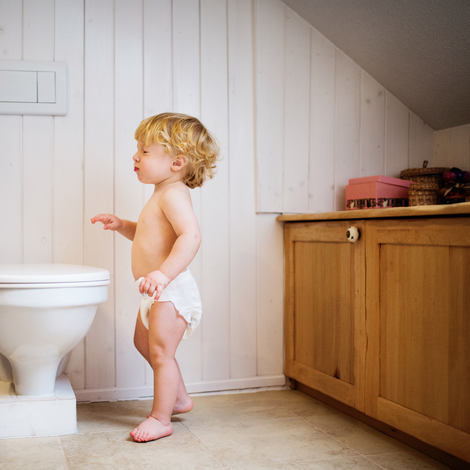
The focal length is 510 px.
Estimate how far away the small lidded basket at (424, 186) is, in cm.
175.0
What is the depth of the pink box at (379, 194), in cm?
176.8
